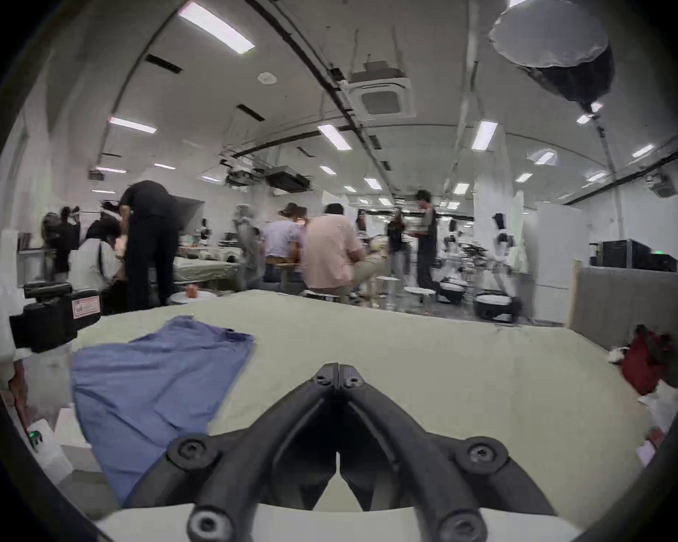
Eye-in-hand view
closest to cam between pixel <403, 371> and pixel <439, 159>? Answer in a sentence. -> Pixel <403, 371> is closer.
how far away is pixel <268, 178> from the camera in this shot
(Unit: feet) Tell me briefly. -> Close to 20.9 ft.
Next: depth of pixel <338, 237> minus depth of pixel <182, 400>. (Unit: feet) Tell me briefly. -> Around 4.1 ft deeper.
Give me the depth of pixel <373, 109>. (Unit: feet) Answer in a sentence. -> The depth is 9.0 ft.
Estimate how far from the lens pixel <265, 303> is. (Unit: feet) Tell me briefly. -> 3.4 ft, roughly.
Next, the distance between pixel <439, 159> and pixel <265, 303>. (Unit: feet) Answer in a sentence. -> They're about 24.6 ft apart.
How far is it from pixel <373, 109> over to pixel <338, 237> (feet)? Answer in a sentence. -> It's about 9.1 ft.
